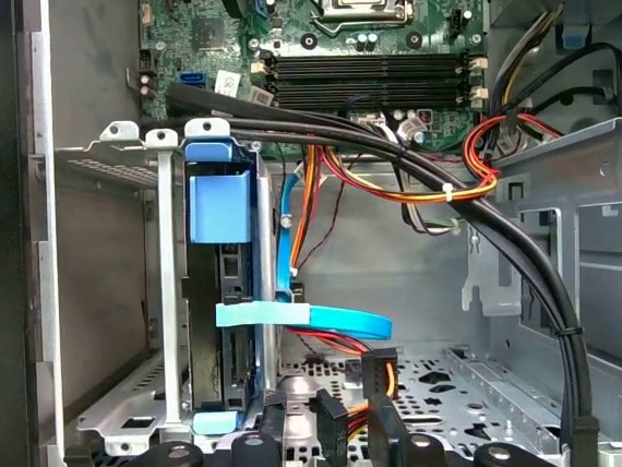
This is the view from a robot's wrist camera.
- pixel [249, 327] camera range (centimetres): 18
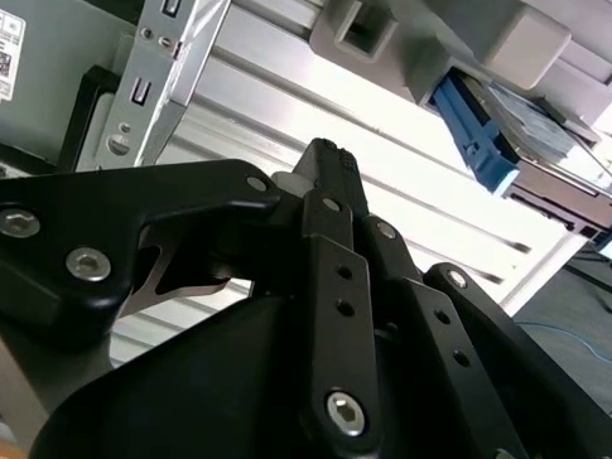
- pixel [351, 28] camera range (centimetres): 32
